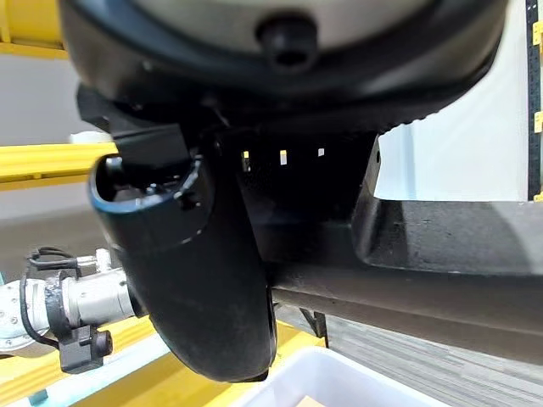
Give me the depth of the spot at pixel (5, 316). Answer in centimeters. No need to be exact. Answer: Approximately 21 centimeters.
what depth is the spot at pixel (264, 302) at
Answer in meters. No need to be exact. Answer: Roughly 0.08 meters from the viewpoint.
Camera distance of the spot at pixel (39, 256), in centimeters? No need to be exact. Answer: Somewhere near 23 centimeters.
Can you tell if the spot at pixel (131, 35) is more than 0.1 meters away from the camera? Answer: no
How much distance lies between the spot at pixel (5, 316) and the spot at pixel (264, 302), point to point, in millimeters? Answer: Straight line: 253 millimeters.
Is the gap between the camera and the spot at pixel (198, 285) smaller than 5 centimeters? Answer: no
